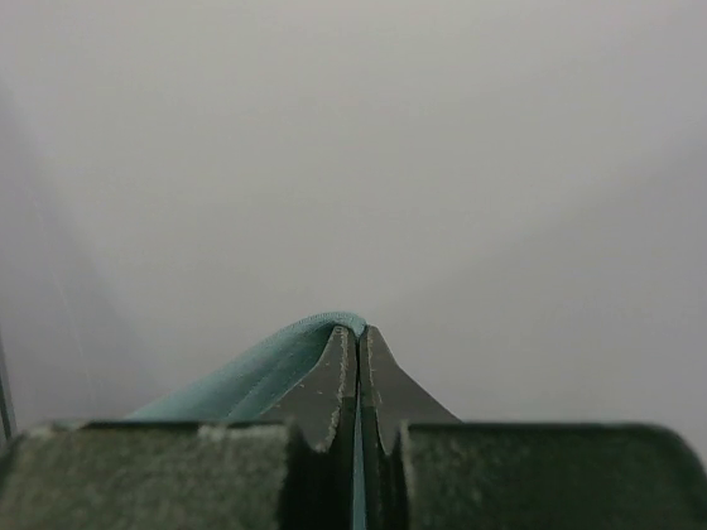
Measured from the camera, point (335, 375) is 10 centimeters away.
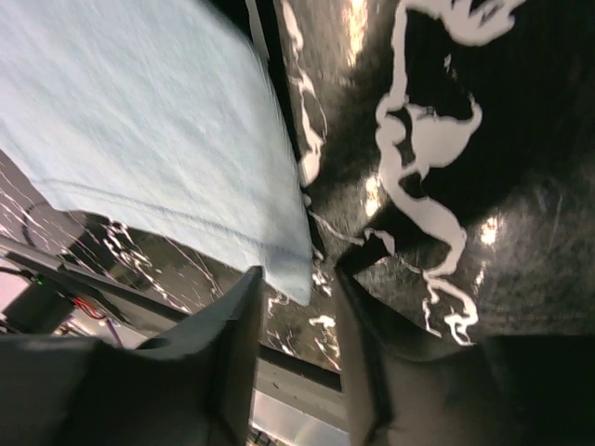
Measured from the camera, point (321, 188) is 12 centimeters away.
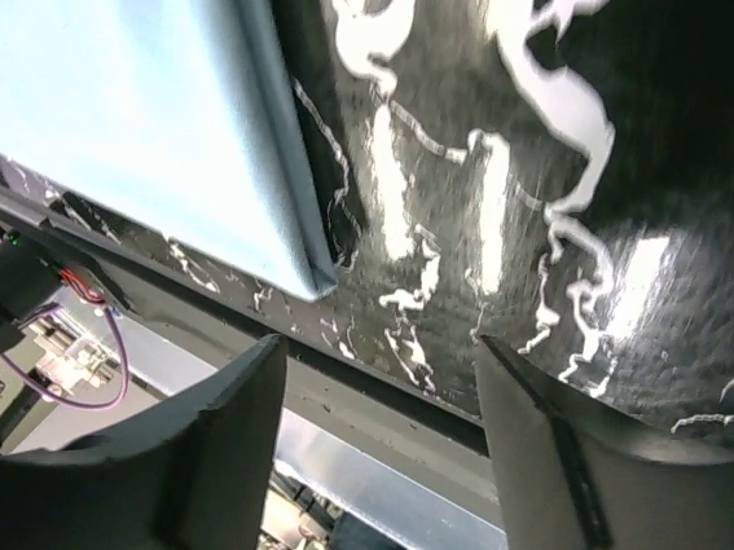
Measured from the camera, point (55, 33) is 17 centimeters away.
